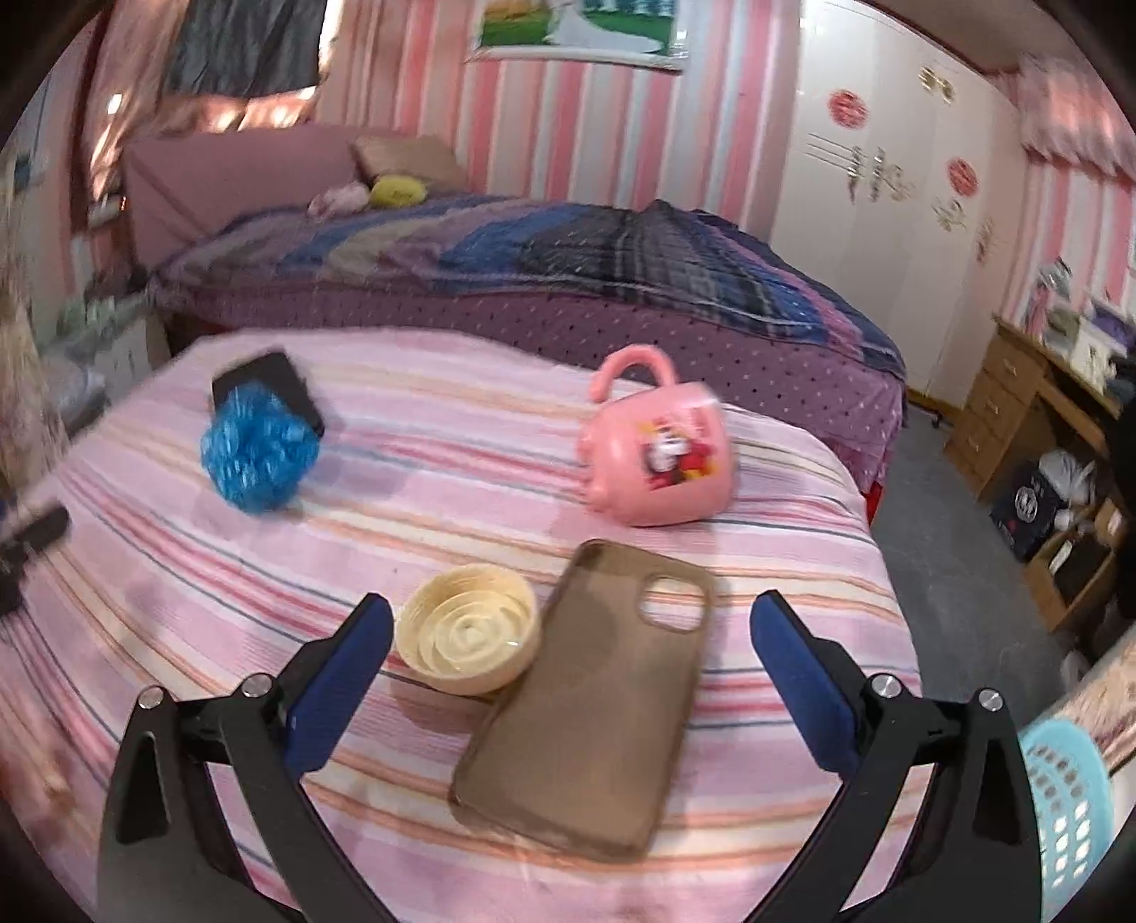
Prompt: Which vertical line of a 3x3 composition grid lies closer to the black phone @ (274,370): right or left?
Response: left

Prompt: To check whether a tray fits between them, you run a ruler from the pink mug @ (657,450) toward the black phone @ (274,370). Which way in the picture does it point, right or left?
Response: left

